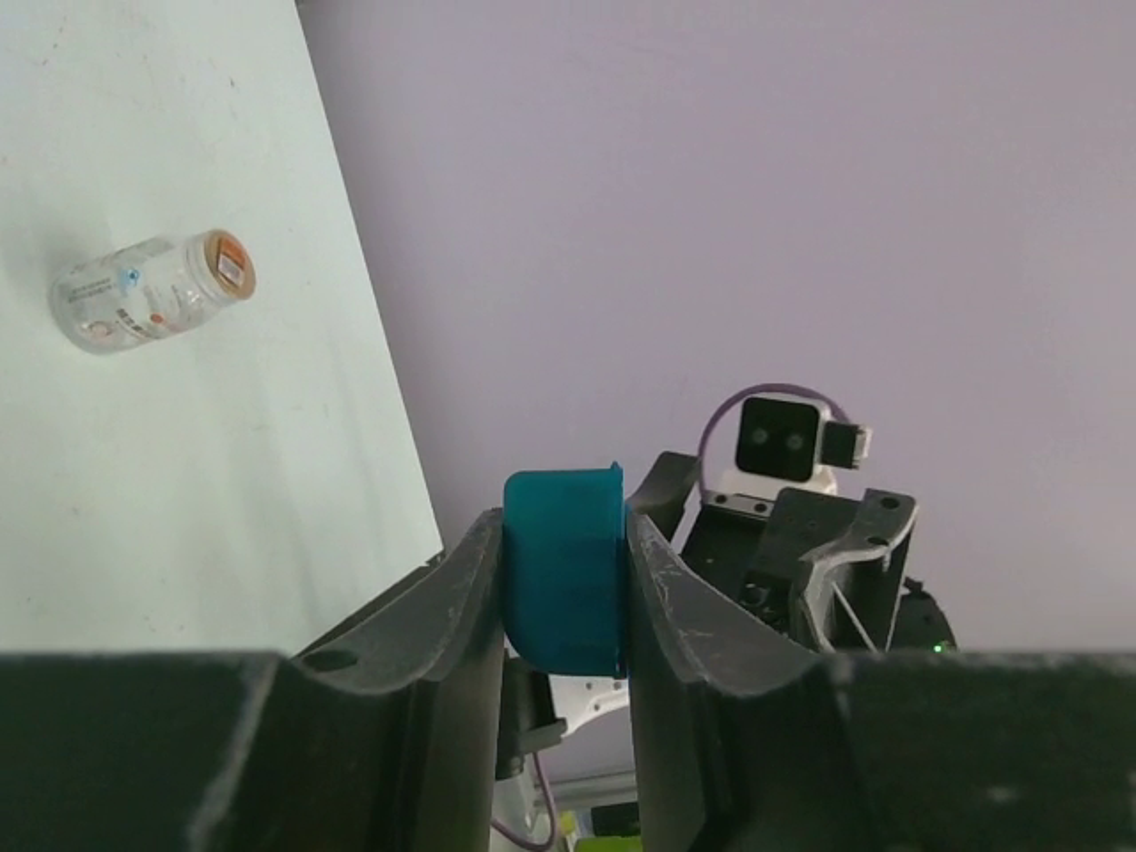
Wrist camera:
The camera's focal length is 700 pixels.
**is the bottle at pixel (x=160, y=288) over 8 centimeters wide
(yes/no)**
no

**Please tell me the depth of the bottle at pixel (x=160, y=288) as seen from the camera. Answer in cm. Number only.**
35.8

